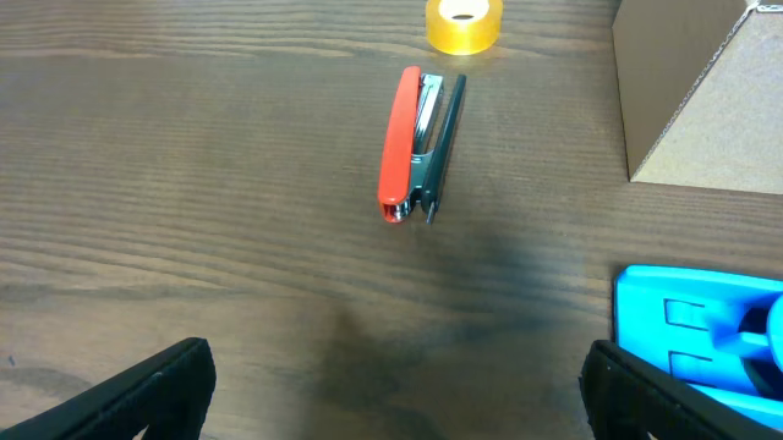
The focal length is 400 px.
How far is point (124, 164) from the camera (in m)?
0.256
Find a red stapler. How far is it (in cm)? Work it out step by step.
Location: (414, 165)
Edges: (386, 139), (449, 153)
Size in the image = √((449 - 386)² + (153 - 139)²) = 65 px
True size ≈ 3.6 cm
Distance from the camera = focal length × true size / size in the image = 400 × 3.6 / 65 = 22.2 cm
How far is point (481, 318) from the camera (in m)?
0.183
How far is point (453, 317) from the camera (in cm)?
18.5
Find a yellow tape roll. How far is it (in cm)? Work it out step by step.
Location: (463, 20)
Edges: (426, 27), (499, 27)
Size in the image = 499 - 426 = 73 px
True size ≈ 5.0 cm
Distance from the camera = focal length × true size / size in the image = 400 × 5.0 / 73 = 27.4 cm
